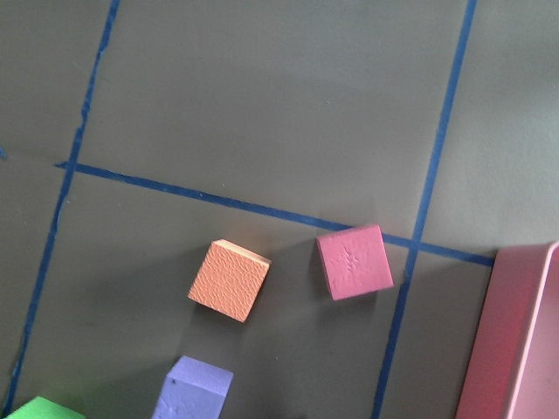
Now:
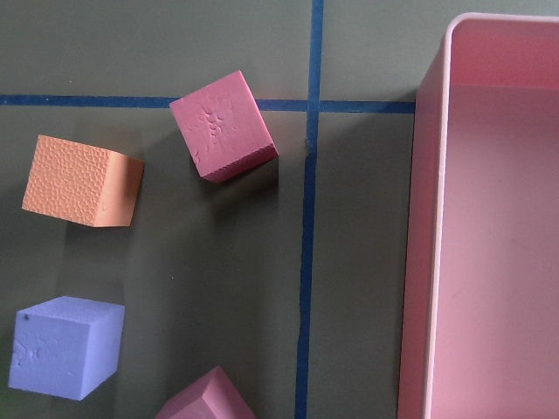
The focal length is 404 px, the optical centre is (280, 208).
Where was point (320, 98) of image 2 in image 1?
[422, 240]
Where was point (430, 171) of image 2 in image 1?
[510, 337]
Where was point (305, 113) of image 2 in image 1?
[407, 249]
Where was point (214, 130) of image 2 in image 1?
[350, 266]
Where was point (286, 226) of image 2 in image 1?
[375, 335]
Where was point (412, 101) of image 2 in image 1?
[492, 258]
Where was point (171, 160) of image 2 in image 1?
[293, 264]
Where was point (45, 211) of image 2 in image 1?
[206, 303]
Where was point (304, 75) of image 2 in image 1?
[412, 219]
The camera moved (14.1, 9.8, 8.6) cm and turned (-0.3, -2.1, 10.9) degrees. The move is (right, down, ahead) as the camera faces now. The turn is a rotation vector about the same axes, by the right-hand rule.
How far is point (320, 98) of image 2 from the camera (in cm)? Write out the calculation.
Match in image 1: (422, 240)
Lens distortion: small
Without the rotation = (422, 240) rotated by (0.3, 2.1, -10.9) degrees = (442, 209)
Shift in x = 442 - 320 = 122 px
Pixels from centre = 442 - 280 = 162 px
Depth = (focal length · move right - pixels from centre · move ahead) / shift = (404 · 14.1 - 162 · 8.6) / 122 = (5696.4 - 1393.2) / 122 = 4303.2 / 122 = 35.3 cm
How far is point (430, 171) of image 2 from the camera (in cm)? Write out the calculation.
Match in image 1: (510, 337)
Lens distortion: small
Without the rotation = (510, 337) rotated by (0.3, 2.1, -10.9) degrees = (550, 289)
Shift in x = 550 - 430 = 120 px
Pixels from centre = 550 - 280 = 270 px
Depth = (focal length · move right - pixels from centre · move ahead) / shift = (404 · 14.1 - 270 · 8.6) / 120 = (5696.4 - 2322) / 120 = 3374.4 / 120 = 28.1 cm
